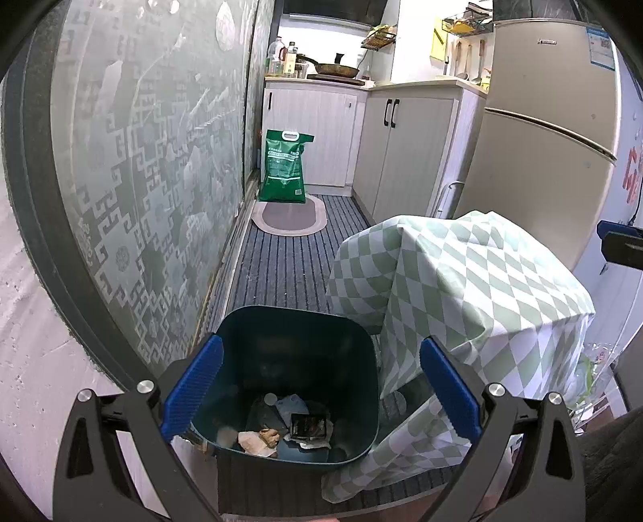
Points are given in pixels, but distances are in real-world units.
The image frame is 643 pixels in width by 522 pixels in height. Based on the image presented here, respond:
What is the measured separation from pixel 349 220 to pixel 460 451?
118.2 centimetres

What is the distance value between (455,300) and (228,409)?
0.394 m

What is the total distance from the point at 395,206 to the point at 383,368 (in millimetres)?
745

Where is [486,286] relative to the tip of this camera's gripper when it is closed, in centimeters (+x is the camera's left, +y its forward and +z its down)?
(-15.4, 5.8, -1.5)

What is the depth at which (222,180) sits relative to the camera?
25.45 inches

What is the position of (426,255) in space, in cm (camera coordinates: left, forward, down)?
(-9.9, 21.1, -1.0)

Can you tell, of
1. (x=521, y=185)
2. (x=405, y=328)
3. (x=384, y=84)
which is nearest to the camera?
(x=405, y=328)

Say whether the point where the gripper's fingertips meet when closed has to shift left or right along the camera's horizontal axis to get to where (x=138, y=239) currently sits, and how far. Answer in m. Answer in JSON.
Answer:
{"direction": "left", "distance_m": 0.223}

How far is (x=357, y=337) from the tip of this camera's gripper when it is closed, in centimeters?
24.1

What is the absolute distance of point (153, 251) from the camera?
11.31 inches

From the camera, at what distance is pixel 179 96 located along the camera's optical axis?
0.276 meters

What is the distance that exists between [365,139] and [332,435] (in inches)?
54.20

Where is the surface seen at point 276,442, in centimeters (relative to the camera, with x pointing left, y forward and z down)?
(8.8, 40.5, 36.2)

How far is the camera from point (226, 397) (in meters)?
0.346

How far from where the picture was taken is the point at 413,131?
742 mm

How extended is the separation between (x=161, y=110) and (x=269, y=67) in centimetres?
119.9

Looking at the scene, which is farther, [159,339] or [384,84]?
[384,84]

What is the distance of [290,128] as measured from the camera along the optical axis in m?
1.265

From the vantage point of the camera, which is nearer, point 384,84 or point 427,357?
point 427,357

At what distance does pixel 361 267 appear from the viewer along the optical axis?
0.332 metres

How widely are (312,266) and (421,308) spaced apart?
0.718m

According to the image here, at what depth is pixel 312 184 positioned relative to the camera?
1.492 m

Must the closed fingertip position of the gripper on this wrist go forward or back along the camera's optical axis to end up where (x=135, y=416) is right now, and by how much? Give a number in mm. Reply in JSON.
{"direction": "back", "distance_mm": 84}

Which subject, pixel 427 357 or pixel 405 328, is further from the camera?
pixel 405 328

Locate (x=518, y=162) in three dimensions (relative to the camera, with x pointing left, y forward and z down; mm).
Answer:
(-449, 383, -233)

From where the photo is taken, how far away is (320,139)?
4.340 feet

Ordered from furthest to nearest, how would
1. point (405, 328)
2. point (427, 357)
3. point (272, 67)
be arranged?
1. point (272, 67)
2. point (405, 328)
3. point (427, 357)
